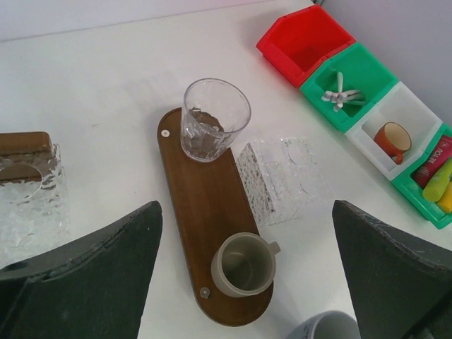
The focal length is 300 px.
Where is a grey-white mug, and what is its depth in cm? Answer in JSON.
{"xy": [244, 261], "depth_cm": 37.2}
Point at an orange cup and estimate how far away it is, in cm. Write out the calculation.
Position in the image: (393, 140)
Endpoints: (382, 127), (405, 151)
Span in the image = sqrt((405 - 382)^2 + (151 - 127)^2) = 33 px
True span: about 6.0 cm
Distance = focal length * true span / span in the image = 300 * 6.0 / 33 = 54.5 cm
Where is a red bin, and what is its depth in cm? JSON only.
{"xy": [306, 37], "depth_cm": 67.5}
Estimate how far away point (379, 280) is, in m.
0.097
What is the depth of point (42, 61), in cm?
43.6
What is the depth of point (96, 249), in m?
0.087
